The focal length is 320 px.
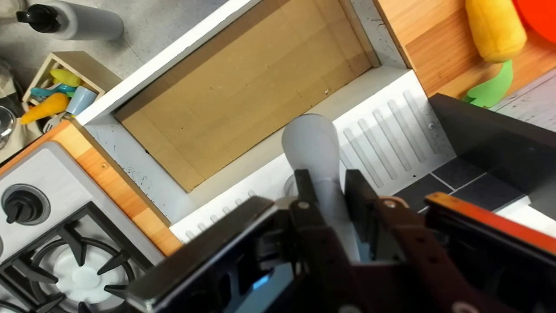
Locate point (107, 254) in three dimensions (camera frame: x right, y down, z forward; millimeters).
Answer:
(-195, 112, 365)

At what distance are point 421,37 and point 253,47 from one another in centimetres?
20.0

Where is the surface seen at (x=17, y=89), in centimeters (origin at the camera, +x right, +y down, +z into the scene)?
(-65.5, -17.0, 80.2)

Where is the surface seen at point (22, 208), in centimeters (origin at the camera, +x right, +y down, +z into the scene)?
(-27.0, 5.4, 33.8)

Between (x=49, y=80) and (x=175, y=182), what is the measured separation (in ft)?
1.840

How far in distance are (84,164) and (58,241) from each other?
0.089 metres

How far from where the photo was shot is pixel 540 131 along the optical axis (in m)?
0.219

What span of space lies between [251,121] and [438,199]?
34.7 centimetres

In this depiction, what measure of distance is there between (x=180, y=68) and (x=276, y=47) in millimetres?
126

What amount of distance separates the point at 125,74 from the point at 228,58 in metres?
0.616

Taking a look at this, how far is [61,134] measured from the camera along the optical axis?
34.1 cm

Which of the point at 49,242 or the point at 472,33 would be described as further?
the point at 49,242

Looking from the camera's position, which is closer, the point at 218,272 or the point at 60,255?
the point at 218,272

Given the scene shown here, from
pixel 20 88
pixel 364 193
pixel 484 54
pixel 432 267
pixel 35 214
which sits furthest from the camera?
pixel 20 88

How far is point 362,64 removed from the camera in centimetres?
43.1

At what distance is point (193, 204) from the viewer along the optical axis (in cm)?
41.3

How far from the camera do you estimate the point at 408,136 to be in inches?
14.00

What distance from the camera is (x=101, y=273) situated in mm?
361

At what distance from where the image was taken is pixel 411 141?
35.7 cm

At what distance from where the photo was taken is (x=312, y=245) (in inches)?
3.73

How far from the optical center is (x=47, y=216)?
1.153 feet

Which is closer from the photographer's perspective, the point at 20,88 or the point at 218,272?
the point at 218,272

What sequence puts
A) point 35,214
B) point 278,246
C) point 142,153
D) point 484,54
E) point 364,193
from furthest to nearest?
point 142,153 > point 35,214 > point 484,54 > point 364,193 > point 278,246
